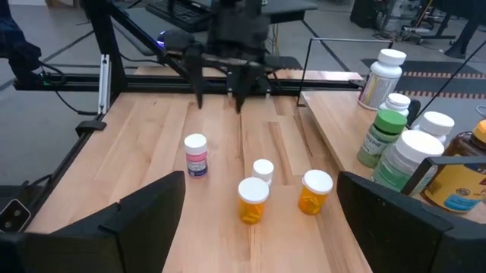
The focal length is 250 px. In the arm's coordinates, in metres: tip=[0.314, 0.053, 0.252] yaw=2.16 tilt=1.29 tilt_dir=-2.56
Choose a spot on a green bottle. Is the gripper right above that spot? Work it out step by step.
Green bottle: pixel (387, 127)
Going straight down, the gripper lands: below the image
Offset right in the image ≈ 0.229 m
Offset up in the image ≈ 0.250 m
Image right, in the arm's axes = (cos(yaw), sin(yaw)) = (cos(2.16), sin(2.16)) = (-0.556, 0.831)
Image up, in the arm's axes = (-sin(yaw), cos(yaw)) = (-0.831, -0.556)
Move = offset right × image right + offset up × image up = 0.229 × (-0.556, 0.831) + 0.250 × (-0.831, -0.556) = (-0.335, 0.051) m
New position = tip + move = (0.314, 0.053) + (-0.335, 0.051) = (-0.021, 0.104) m
Distance to move = √((-0.335)² + 0.051²) = 0.339 m
Lined up (within 0.02 m)? 0.339 ≥ 0.02, so no
